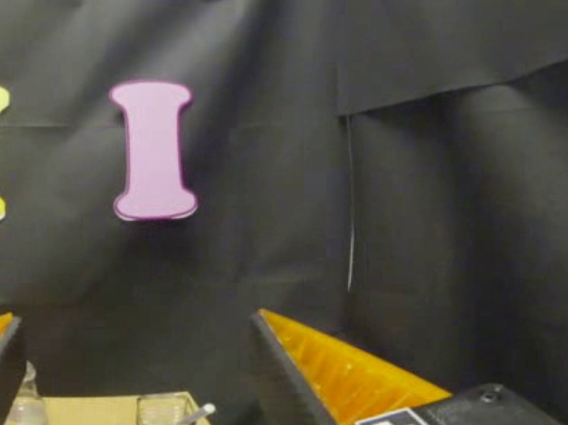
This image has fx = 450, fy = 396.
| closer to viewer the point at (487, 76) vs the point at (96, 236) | point at (487, 76) |
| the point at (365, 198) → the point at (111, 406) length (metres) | 0.690 |
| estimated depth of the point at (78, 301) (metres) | 0.779 |
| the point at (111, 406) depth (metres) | 0.683 |
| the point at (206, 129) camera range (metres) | 0.897 |
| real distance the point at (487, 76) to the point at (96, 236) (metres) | 0.787 |
